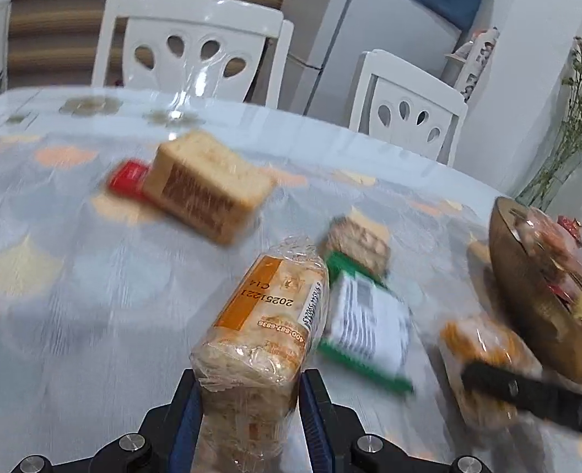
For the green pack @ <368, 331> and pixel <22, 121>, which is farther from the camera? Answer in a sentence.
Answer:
Pixel <22, 121> is farther.
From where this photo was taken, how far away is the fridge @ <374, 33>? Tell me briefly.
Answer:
0.976 m from the camera.
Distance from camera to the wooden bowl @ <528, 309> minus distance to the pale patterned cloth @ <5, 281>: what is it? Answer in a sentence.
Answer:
The wooden bowl @ <528, 309> sits 0.108 m further back.
